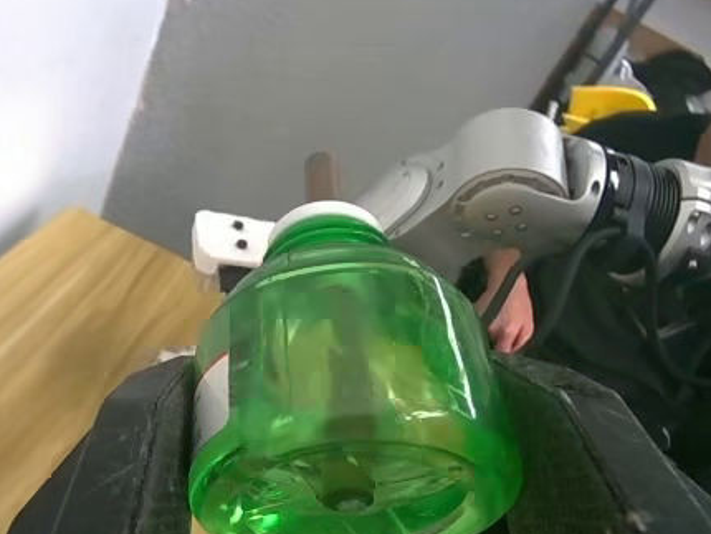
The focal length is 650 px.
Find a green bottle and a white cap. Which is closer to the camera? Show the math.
Green bottle: pixel (353, 443), depth ≈ 7.1 cm
White cap: pixel (319, 207), depth ≈ 11.1 cm
Compare the depths: 7.1 < 11.1
Closer: green bottle
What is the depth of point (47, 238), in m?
0.512
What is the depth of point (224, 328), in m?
0.088
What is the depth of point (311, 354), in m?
0.078
